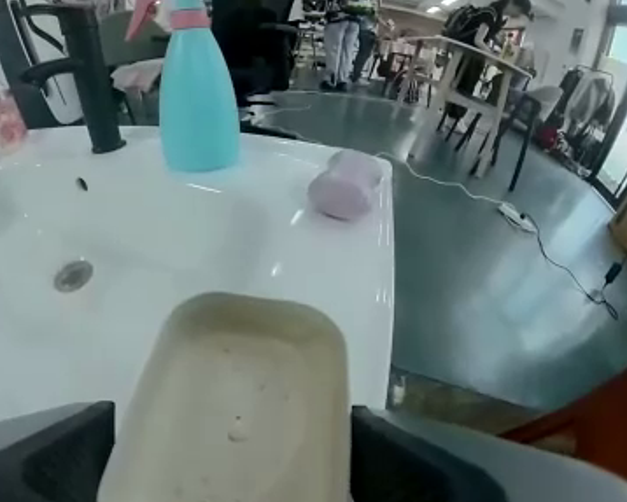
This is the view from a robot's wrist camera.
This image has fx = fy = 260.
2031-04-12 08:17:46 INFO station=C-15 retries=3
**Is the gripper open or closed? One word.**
Open

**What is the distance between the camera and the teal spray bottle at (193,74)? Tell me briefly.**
19 cm from the camera.

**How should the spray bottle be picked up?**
Grip its body, avoiding the trigger.

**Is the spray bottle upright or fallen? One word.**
Upright

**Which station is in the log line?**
C-15

